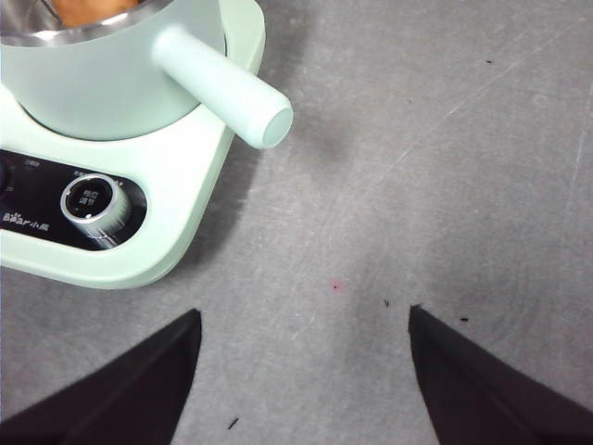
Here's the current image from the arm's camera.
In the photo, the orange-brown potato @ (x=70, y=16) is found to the left of the gripper.
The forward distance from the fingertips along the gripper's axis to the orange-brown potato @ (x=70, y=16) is 17.3 cm.
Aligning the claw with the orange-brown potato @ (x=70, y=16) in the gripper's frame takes 13.9 cm left and 9.6 cm up.
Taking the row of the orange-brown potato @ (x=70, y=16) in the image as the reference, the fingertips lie below it.
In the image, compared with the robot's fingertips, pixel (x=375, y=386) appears lower.
